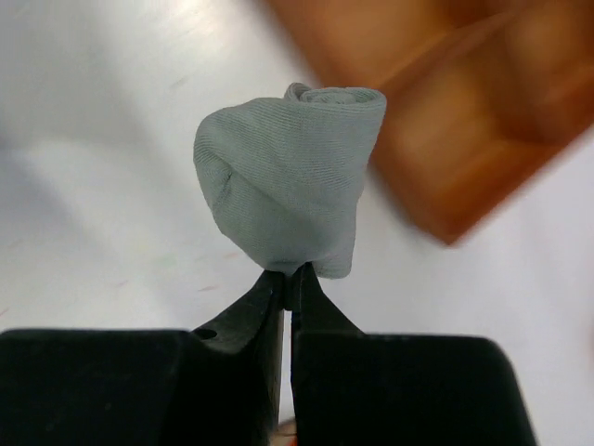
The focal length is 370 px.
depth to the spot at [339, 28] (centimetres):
20.7
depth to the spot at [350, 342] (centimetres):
3.3
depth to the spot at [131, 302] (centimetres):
22.5
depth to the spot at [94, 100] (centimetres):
19.1
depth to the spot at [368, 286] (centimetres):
26.5
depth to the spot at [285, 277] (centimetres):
12.1
